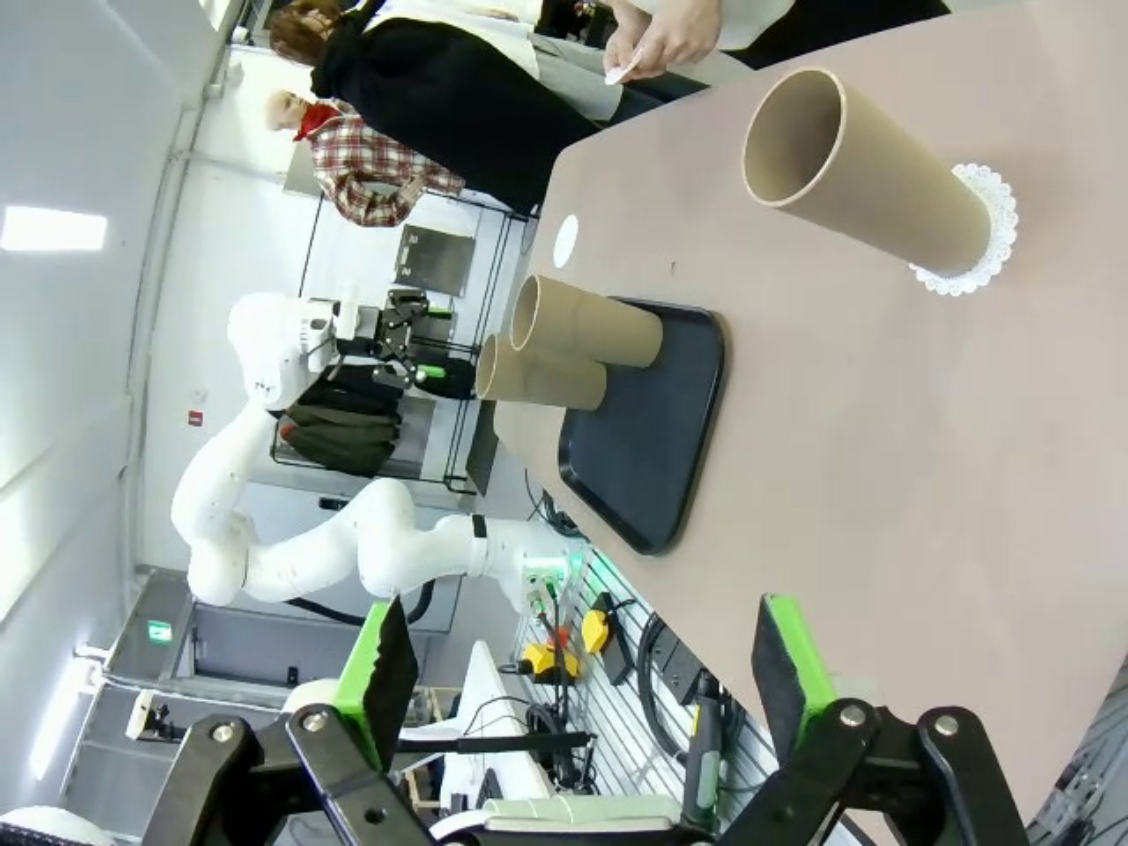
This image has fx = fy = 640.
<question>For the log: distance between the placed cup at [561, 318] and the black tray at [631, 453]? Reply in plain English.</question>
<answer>18.8 cm or so.</answer>
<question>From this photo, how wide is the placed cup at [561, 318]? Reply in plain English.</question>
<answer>I'd put it at 6.9 cm.</answer>
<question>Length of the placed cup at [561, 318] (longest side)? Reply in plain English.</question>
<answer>close to 17.2 cm</answer>
